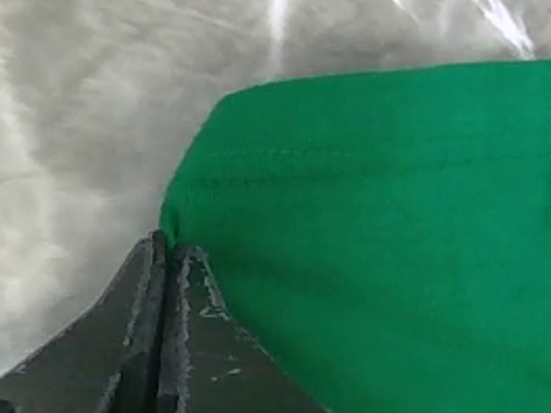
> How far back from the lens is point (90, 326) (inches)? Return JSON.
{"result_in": 4.0}
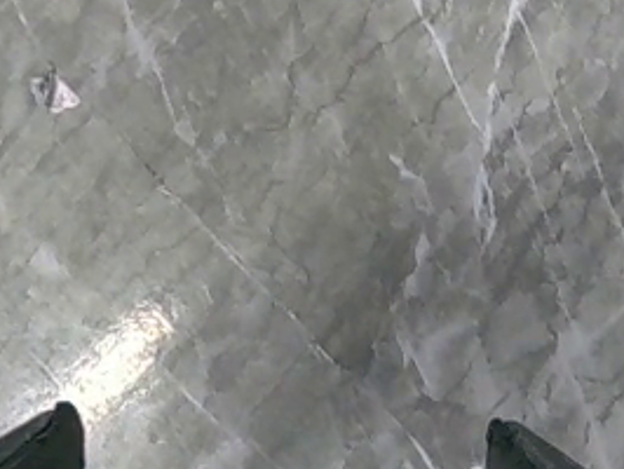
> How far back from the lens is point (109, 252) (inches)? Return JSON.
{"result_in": 10.3}
